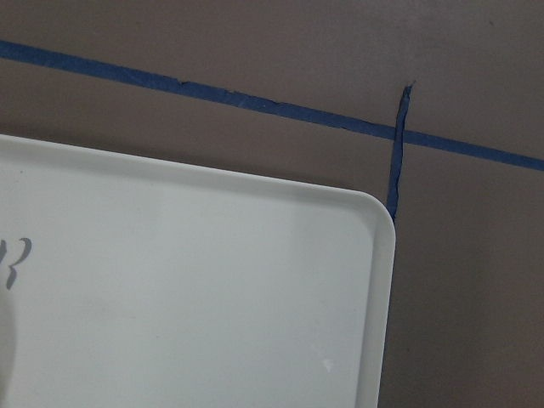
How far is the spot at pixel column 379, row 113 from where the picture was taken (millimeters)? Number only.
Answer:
297
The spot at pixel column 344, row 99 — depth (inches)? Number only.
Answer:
11.4
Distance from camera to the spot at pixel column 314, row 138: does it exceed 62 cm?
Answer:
no
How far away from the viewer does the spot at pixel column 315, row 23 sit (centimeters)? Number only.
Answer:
28.1
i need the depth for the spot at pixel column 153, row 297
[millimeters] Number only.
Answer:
245
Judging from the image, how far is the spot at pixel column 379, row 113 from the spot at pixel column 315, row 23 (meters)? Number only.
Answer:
0.080
